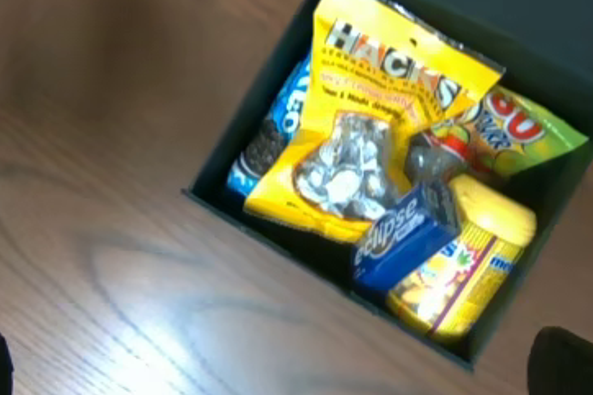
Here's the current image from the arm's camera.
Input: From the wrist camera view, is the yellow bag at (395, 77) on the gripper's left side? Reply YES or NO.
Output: NO
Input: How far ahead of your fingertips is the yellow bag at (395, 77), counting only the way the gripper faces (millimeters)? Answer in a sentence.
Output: The yellow bag at (395, 77) lies ahead of the gripper tips, along the gripper axis, by 244 millimeters.
